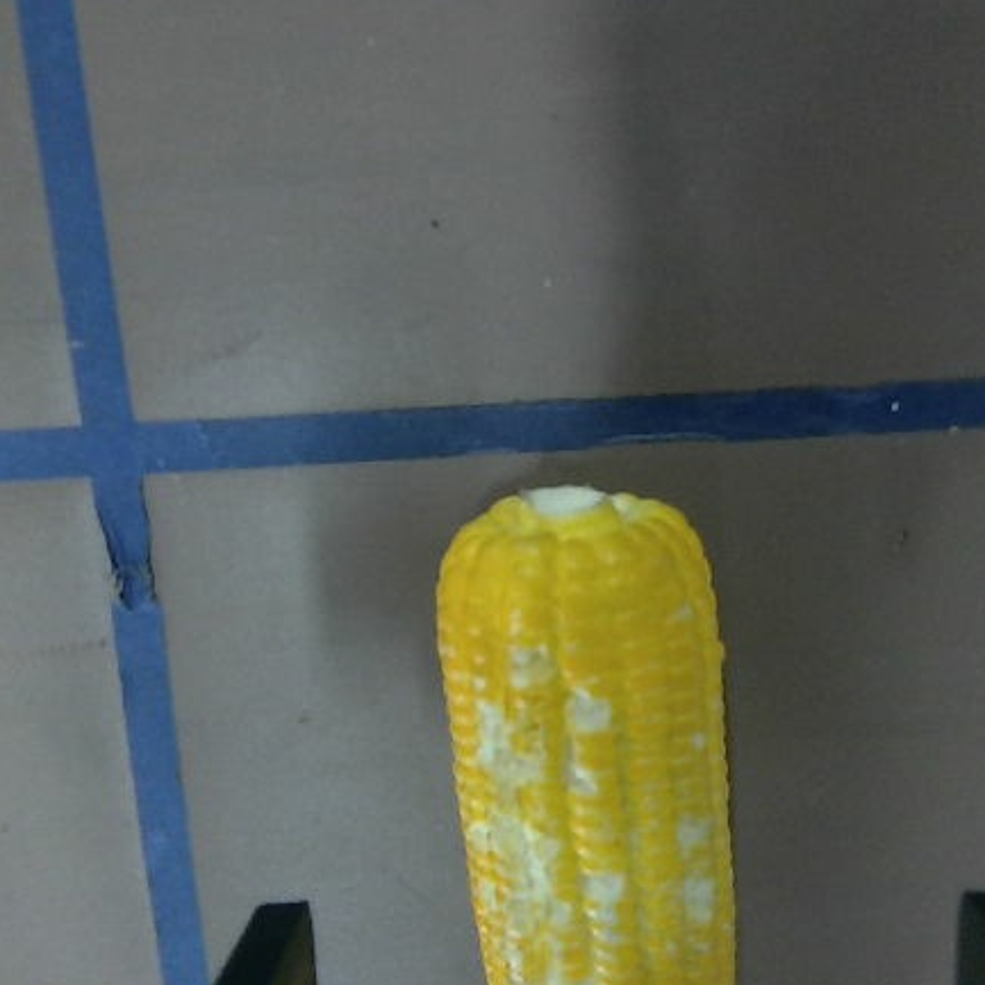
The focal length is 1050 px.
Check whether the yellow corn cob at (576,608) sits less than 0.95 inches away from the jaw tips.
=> nope
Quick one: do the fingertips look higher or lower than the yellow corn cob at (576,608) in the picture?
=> lower
